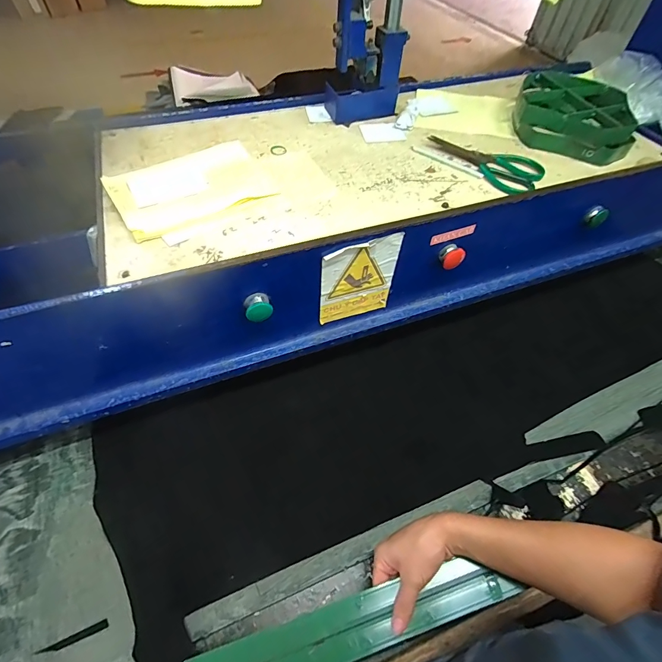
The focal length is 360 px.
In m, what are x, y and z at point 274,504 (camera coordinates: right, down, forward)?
(-0.092, 0.284, 0.589)

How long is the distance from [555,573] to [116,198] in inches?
29.47

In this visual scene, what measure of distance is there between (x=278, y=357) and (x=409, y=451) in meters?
0.29

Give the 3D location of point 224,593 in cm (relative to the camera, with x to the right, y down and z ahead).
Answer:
(-15.1, 37.4, 51.3)

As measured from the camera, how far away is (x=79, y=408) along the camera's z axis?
21.37 inches

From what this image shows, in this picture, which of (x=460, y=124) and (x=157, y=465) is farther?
(x=460, y=124)

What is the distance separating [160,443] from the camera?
24.84 inches

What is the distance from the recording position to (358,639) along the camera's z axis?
1.488ft

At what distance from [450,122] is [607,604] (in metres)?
0.85

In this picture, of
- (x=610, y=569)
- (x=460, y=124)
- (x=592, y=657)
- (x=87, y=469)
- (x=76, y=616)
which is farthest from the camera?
(x=460, y=124)

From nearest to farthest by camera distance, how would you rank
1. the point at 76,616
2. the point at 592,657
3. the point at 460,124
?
the point at 592,657 → the point at 76,616 → the point at 460,124

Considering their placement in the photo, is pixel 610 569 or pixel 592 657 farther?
pixel 610 569

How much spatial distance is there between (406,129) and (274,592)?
0.83 m

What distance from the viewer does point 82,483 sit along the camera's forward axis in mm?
588

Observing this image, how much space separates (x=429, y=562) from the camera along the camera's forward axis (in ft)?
1.50

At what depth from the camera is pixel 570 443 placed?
0.67 m

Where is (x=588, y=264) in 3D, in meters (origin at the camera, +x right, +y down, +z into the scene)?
(0.564, -0.146, 0.790)

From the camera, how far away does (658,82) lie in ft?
2.59

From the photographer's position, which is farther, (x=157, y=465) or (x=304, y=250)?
(x=157, y=465)

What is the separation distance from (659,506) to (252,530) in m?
0.71

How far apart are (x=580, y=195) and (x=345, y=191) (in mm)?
445

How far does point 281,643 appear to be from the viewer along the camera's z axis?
45.9 cm

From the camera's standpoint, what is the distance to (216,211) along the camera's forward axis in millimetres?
528
